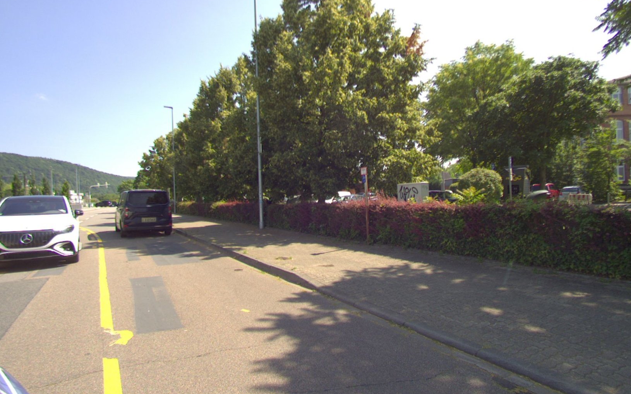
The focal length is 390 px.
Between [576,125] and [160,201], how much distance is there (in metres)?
20.1

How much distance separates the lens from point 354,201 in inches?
441

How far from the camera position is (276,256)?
9587 mm

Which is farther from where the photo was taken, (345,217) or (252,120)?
(252,120)

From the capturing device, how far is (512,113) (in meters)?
20.2

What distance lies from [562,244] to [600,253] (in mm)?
535

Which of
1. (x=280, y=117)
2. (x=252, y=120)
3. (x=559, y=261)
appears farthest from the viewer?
(x=252, y=120)

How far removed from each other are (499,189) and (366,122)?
5.68m

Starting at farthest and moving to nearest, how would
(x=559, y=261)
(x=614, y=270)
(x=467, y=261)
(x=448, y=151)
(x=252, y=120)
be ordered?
(x=448, y=151)
(x=252, y=120)
(x=467, y=261)
(x=559, y=261)
(x=614, y=270)

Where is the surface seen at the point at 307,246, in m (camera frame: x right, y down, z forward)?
(-0.23, 1.34, 10.86)

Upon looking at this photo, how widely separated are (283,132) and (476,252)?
8.33m

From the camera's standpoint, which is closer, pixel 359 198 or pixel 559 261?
pixel 559 261

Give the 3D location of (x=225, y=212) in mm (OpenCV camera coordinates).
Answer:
(-5034, 865, 21642)

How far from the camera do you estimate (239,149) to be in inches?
713

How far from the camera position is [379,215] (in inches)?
391

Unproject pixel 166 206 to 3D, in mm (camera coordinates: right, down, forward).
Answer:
(-5980, 378, 15460)

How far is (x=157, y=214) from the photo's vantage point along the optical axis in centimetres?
1523

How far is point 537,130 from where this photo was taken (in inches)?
931

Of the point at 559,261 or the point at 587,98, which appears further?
the point at 587,98

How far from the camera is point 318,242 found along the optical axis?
37.6ft

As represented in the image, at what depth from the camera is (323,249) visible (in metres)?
9.96

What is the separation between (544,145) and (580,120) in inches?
88.0

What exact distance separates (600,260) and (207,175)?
22230 millimetres
